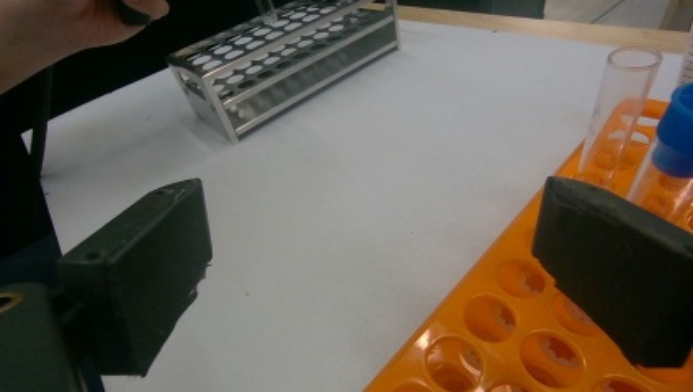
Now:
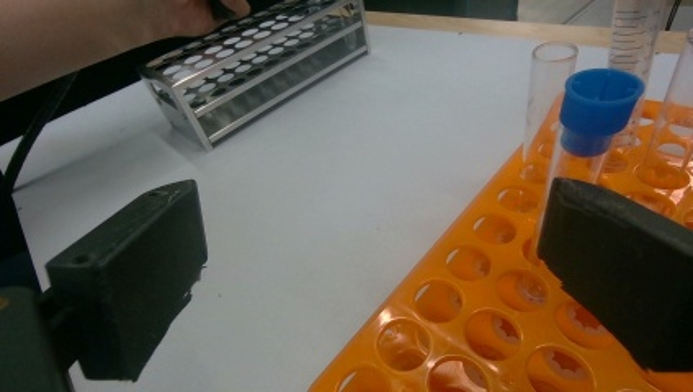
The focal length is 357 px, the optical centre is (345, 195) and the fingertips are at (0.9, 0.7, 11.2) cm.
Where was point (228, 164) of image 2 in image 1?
[254, 158]
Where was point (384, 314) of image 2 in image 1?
[432, 329]
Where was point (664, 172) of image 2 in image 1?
out of view
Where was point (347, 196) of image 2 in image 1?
[379, 198]
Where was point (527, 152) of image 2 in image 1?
[583, 163]
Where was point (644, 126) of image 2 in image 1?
out of view
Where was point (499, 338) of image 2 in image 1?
[549, 359]
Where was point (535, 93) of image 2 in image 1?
[603, 101]
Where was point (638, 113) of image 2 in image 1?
out of view
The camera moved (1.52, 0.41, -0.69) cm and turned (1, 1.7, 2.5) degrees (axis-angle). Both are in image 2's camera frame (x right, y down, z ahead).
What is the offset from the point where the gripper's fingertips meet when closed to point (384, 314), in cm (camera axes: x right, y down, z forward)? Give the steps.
In image 1: (432, 329)
Lens distortion: small
With the camera's turn undone = (432, 329) rotated by (-1, -1.7, -2.5) degrees = (427, 331)
Disparity in x = 427 - 384 = 43 px
Pixels from centre = 427 - 345 = 82 px
Depth = (focal length * move right - pixels from centre * move ahead) / disparity = (357 * 1.52 - 82 * (-0.69)) / 43 = (542.64 - (-56.58)) / 43 = 599.22 / 43 = 13.9 cm
Right of the camera = (x - centre x) * depth / focal length = (384 - 345) * 13.9 / 357 = 1.5 cm
Down from the camera = (y - centre y) * depth / focal length = (314 - 195) * 13.9 / 357 = 4.6 cm
From the fingertips = (right, down, depth) - fingertips = (1.5, 4.6, 13.9) - (0.9, 0.7, 11.2) = (0.6, 3.9, 2.7) cm
Is that point where the fingertips would close? no
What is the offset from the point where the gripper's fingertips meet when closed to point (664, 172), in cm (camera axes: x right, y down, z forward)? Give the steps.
In image 1: out of view, so can't triangulate
Estimated depth ~ 16.0 cm
Right of the camera ~ 14.5 cm
Down from the camera ~ -1.1 cm
From the fingertips = (right, down, depth) - fingertips = (14.5, -1.1, 16.0) - (0.9, 0.7, 11.2) = (13.6, -1.8, 4.8) cm
Is that point where the fingertips would close? no
